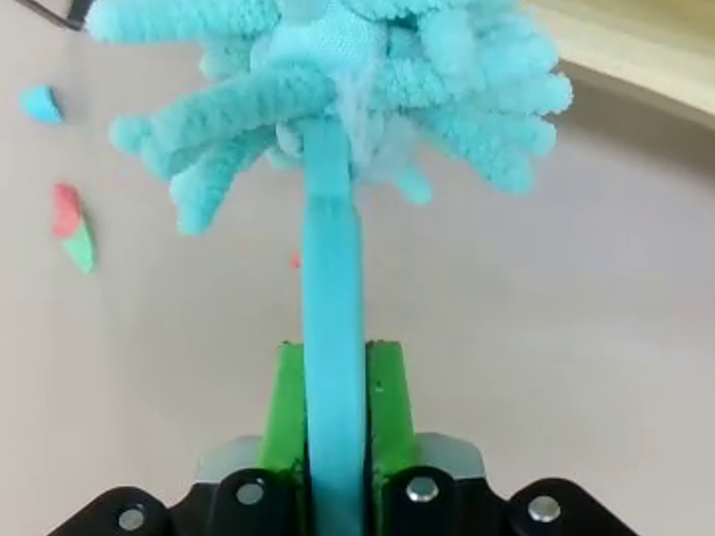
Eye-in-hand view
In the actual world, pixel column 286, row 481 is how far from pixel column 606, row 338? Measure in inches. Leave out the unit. 10.6
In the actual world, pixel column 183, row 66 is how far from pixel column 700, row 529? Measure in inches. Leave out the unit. 14.4
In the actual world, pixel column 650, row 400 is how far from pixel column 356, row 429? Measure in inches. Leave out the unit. 10.9
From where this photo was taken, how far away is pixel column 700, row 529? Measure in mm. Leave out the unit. 346
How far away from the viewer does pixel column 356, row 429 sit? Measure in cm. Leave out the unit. 11.1
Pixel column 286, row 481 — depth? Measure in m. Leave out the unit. 0.105
